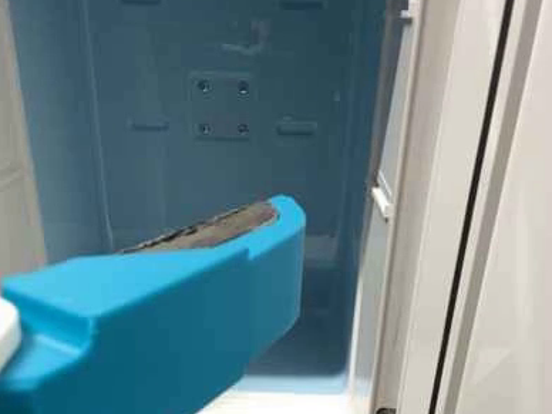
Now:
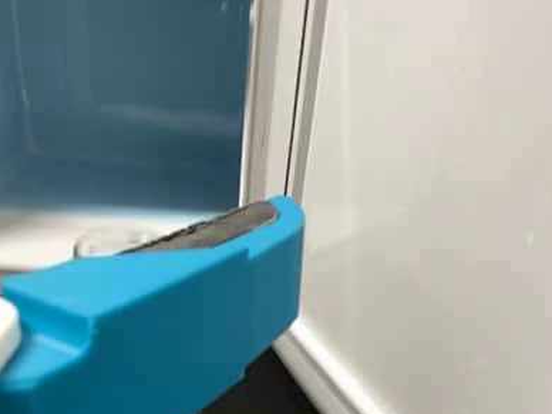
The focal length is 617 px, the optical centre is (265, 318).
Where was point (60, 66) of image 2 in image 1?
[146, 217]
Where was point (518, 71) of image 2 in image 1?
out of view
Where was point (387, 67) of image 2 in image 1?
out of view
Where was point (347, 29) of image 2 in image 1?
[529, 246]
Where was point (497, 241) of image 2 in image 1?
out of view
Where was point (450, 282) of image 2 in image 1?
out of view
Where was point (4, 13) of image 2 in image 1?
[92, 173]
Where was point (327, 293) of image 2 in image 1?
out of view
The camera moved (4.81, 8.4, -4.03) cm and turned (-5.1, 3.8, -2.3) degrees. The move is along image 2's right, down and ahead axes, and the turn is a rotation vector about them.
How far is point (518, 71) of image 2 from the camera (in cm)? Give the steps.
Match in image 1: out of view, so can't triangulate
Depth ≈ 19.5 cm
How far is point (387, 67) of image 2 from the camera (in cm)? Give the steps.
Match in image 1: out of view, so can't triangulate
Depth ≈ 25.4 cm
